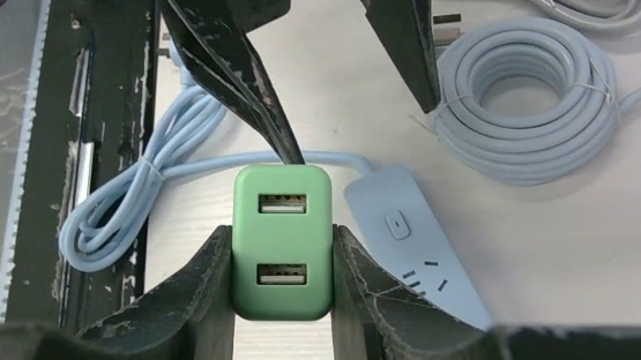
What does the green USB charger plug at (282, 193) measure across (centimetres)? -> 2.4 cm
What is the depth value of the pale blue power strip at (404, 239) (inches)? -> 11.6 in
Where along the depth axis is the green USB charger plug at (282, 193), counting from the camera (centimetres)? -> 12.6 cm
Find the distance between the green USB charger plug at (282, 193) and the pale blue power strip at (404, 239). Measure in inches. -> 7.3 in
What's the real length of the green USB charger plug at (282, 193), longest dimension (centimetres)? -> 3.8 cm
